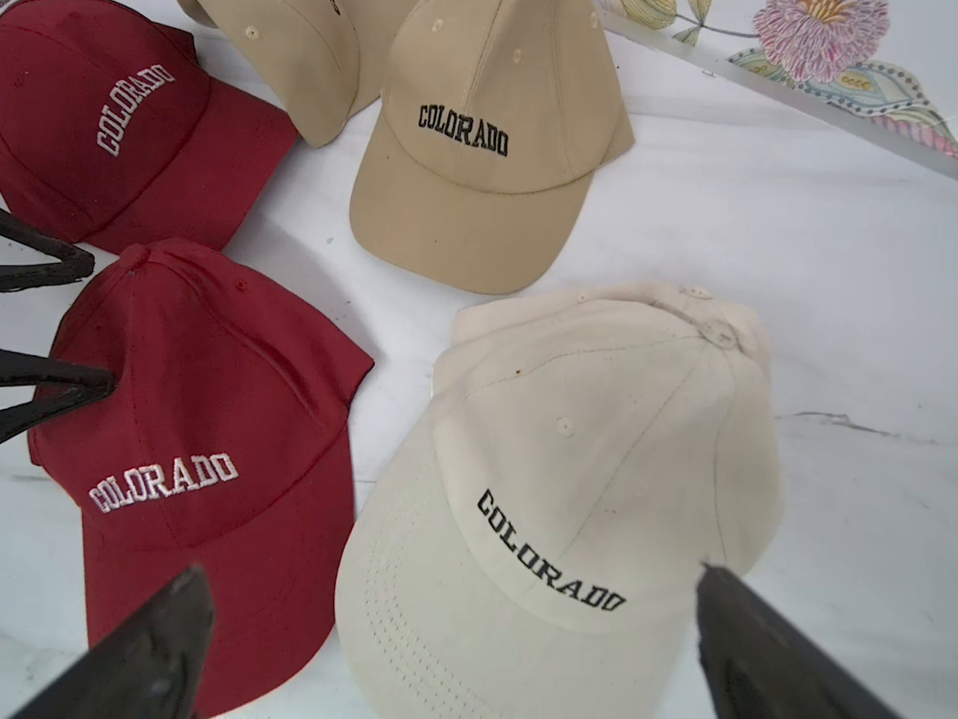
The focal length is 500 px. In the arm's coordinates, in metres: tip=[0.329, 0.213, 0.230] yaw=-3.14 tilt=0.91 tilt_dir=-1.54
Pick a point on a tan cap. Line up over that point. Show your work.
Tan cap: pixel (500, 127)
Spot straight below the gripper: (466, 583)
Error right in the picture ~ 0.024 m
Error up in the picture ~ 0.260 m
Picture right, in the arm's axes = (cos(yaw), sin(yaw)) = (cos(-3.14), sin(-3.14)) = (-1.000, -0.002)
Picture up, in the arm's axes = (-sin(yaw), cos(yaw)) = (0.002, -1.000)
Move = error right * picture right + error up * picture up = 0.024 * (-1.000, -0.002) + 0.260 * (0.002, -1.000) = (-0.023, -0.260) m
New position = tip + move = (0.329, 0.213) + (-0.023, -0.260) = (0.306, -0.047) m
Length of the move = sqrt((-0.023)**2 + (-0.260)**2) = 0.261 m
Lined up before moving (within 0.02 m)? 0.261 >= 0.02, so no
